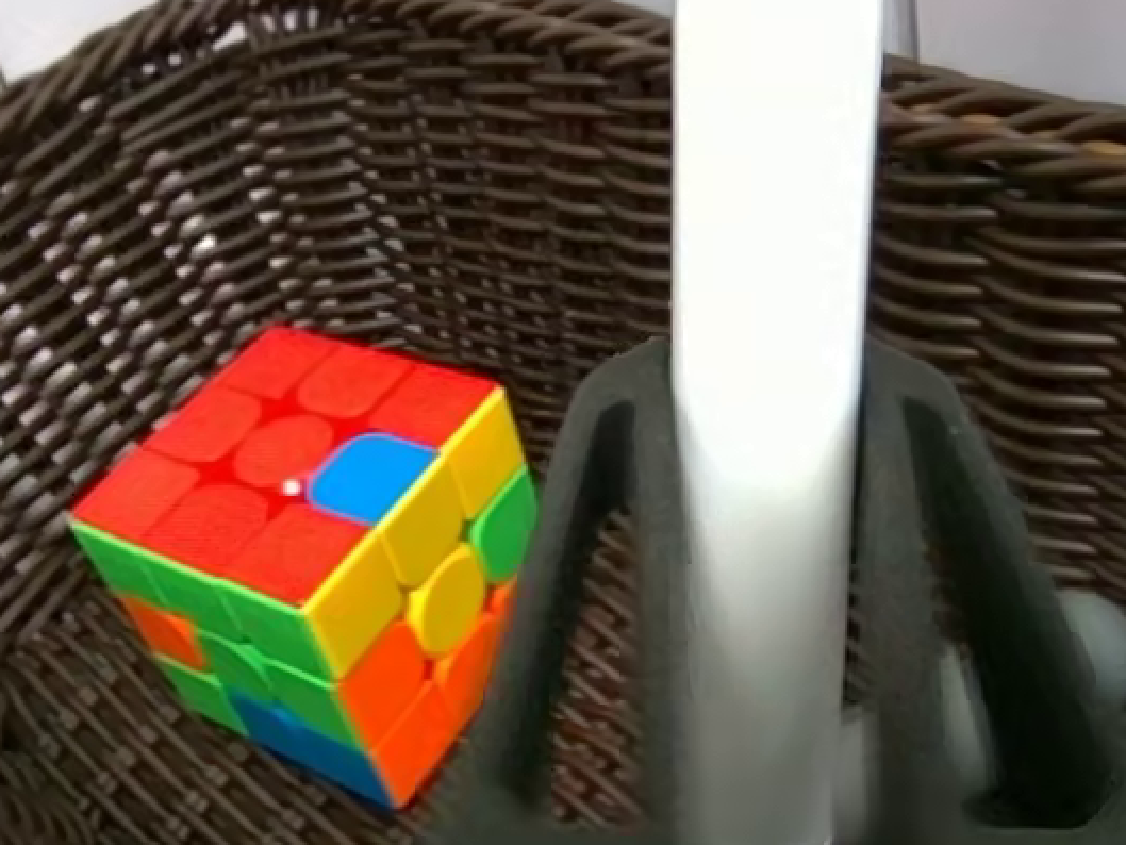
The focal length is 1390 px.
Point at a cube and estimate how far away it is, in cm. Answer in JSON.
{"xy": [303, 537], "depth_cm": 22.1}
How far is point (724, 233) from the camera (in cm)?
10.1
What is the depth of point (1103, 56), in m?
0.208
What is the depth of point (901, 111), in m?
0.218
